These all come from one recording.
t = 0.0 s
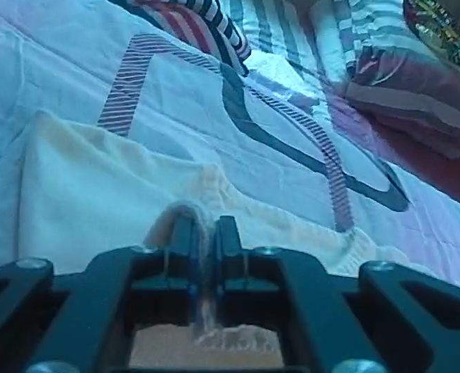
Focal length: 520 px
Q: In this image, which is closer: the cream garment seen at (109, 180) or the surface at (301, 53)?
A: the cream garment seen at (109, 180)
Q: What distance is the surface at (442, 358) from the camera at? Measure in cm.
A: approx. 6.7 cm
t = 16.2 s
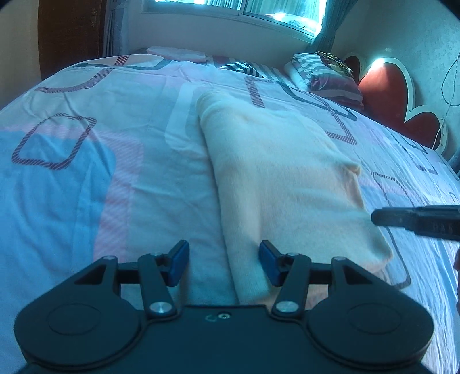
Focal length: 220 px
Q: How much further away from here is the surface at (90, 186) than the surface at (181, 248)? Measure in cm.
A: approx. 4.4 cm
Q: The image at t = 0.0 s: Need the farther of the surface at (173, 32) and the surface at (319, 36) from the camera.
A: the surface at (319, 36)
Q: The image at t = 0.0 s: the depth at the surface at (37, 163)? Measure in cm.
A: approx. 30.1 cm
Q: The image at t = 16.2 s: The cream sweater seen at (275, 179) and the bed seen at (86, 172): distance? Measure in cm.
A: approx. 18.9 cm
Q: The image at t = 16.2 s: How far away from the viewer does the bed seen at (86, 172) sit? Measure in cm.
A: approx. 18.4 cm
